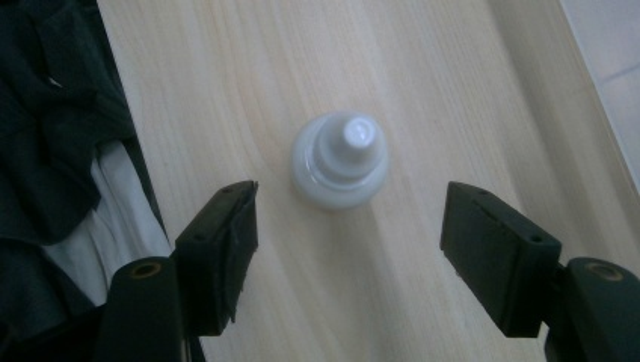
### Report the depth value at the point at (420,338). In inches, please. Return JSON.
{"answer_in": 5.6}

### What's the distance from my viewpoint to the small white bottle? In inches, please. Return JSON.
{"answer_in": 5.6}

### Give me the depth of the point at (518,64). In inches, please. Return JSON.
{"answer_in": 5.9}

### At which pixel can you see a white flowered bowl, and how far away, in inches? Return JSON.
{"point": null, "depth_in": null}

